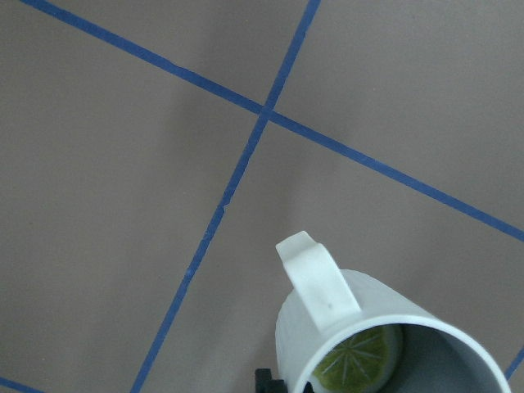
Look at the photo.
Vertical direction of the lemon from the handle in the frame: down
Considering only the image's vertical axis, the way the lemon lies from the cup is down.
